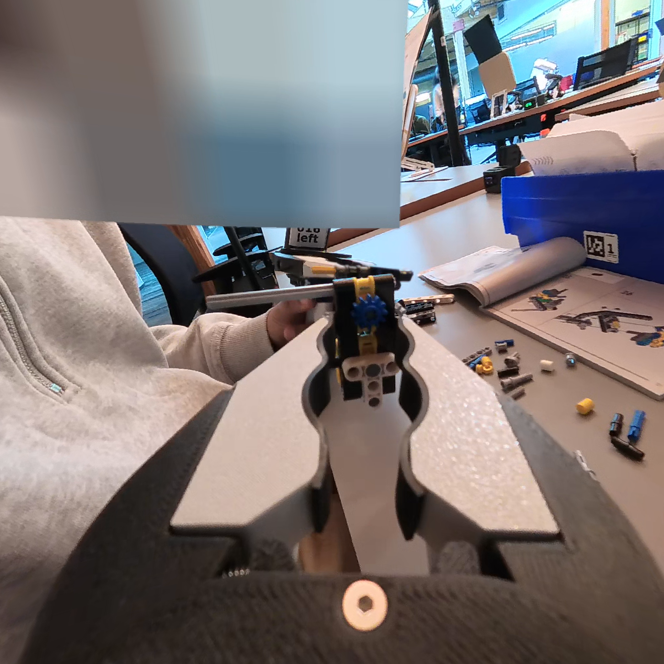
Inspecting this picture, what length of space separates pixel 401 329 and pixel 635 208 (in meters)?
0.315

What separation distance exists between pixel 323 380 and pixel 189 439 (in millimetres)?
37

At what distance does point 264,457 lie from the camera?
7.6cm

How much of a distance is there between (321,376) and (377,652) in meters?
0.065

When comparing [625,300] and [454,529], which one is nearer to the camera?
[454,529]

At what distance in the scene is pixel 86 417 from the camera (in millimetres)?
204

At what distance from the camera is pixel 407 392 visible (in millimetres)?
103

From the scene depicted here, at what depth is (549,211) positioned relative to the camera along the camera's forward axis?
39.9 centimetres

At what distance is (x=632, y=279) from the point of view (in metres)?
0.326

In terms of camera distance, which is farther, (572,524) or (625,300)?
(625,300)

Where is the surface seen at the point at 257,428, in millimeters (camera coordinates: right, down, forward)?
(-16, 22, 83)

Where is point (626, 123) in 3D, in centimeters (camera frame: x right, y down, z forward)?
(24.8, -17.3, 29.6)

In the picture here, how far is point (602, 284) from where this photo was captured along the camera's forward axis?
0.336 m

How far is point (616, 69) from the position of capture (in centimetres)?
250.5

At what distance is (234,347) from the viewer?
1.268 ft

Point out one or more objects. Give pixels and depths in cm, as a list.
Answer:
- blue bin (640, 235): 30.5 cm
- grey axle (270, 296): 16.3 cm
- blue gear (369, 312): 14.0 cm
- white T-piece (372, 375): 14.9 cm

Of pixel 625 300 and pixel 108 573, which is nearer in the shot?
pixel 108 573

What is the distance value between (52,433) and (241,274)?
3.658 ft
